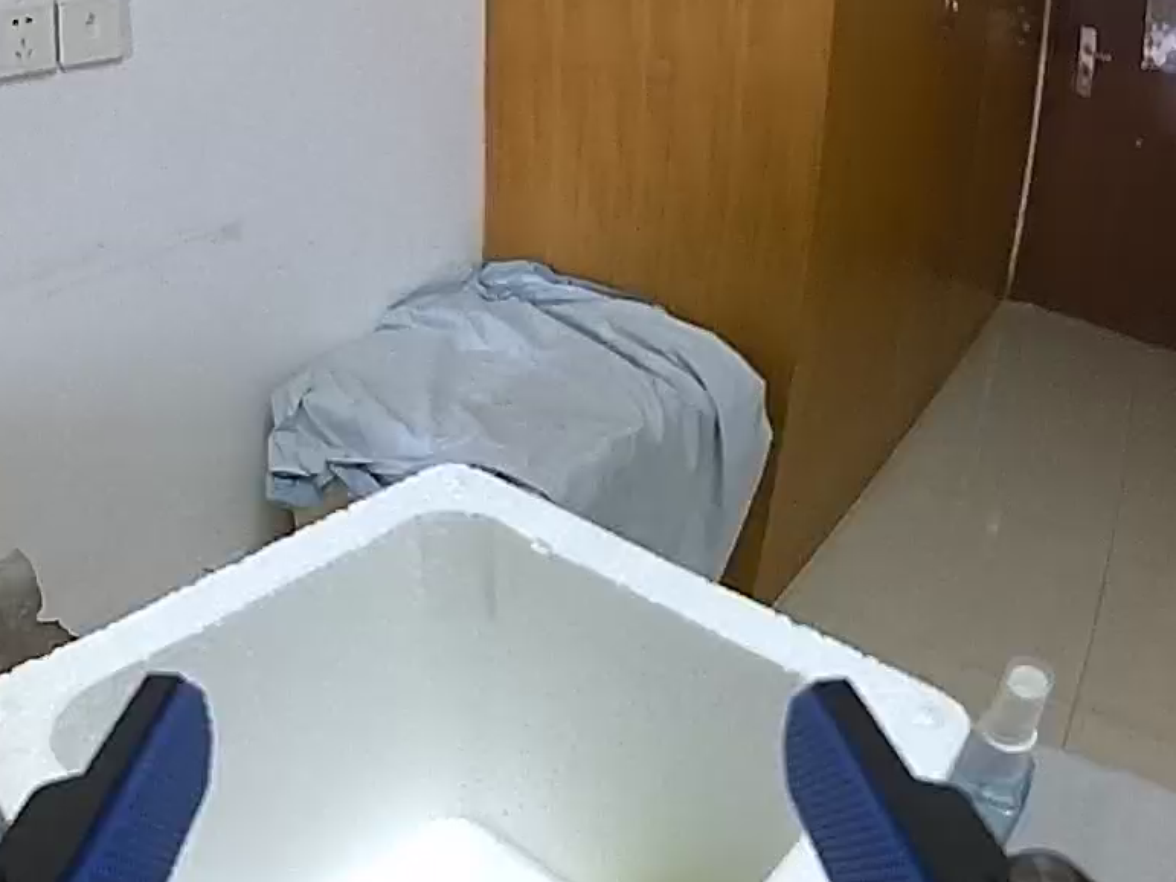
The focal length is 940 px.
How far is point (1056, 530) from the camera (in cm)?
188.6
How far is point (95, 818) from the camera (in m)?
0.081
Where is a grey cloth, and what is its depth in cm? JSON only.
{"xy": [616, 411], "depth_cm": 121.2}
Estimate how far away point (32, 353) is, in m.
1.014
